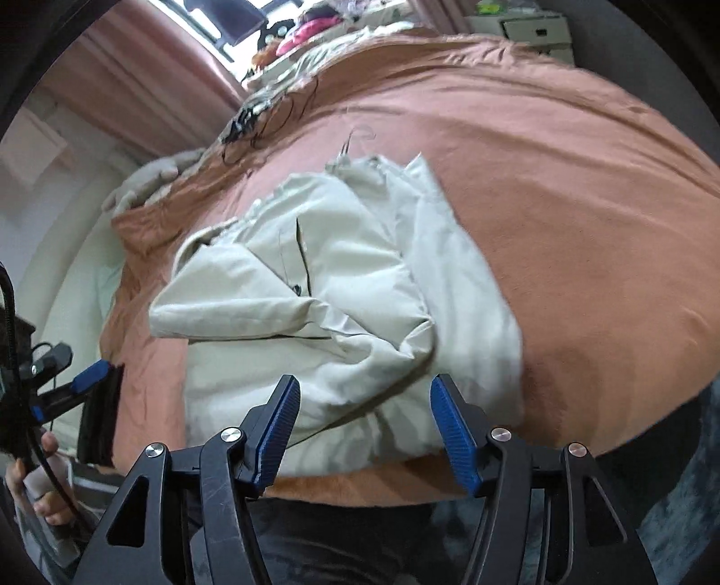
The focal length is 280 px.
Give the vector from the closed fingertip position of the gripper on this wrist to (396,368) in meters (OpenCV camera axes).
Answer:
(0.017, -0.003, 0.024)

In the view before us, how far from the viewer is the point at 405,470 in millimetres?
155

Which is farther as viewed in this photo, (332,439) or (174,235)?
(174,235)

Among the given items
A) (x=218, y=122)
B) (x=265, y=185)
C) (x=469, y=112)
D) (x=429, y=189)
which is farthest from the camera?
(x=218, y=122)

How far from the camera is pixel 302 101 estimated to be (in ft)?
1.965

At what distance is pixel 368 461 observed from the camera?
155 millimetres

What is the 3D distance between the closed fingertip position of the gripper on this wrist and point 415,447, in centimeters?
5.9

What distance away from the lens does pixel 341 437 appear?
161mm

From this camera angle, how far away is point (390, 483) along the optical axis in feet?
0.506

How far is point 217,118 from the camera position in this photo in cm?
115.6

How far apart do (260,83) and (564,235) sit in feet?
5.561

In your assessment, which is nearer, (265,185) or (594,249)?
(594,249)

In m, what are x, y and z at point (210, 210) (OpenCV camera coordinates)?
(-0.452, -0.292, 0.693)

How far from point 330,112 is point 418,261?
56.1 centimetres

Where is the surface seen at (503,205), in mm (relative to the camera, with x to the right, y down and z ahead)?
(120, -89, 206)

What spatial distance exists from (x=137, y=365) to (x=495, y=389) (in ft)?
2.441

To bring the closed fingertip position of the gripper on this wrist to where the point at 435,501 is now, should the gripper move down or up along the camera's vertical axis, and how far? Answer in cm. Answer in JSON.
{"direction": "down", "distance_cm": 8.1}

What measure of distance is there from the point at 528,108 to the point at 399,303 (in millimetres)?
320

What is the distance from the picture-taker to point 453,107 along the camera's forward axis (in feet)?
1.001

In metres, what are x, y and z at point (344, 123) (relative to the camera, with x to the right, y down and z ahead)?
(-0.039, -0.371, 0.466)

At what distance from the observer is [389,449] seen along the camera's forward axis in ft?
0.504

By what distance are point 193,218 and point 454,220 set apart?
0.849 meters

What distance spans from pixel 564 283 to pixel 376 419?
0.515ft

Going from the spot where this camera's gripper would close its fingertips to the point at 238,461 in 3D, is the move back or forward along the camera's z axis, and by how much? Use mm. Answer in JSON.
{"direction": "back", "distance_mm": 59}

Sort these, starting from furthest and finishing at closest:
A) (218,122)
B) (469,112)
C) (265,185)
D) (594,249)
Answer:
(218,122), (265,185), (469,112), (594,249)

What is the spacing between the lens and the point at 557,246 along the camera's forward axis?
0.168 meters

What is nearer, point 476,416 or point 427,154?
point 476,416
